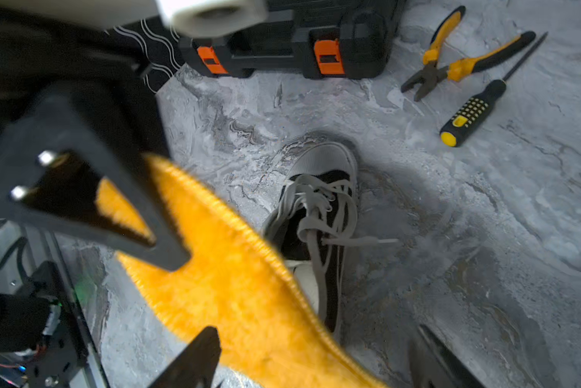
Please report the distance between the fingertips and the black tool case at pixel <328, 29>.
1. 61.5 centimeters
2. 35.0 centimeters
2
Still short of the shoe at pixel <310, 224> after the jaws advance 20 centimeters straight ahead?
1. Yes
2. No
2
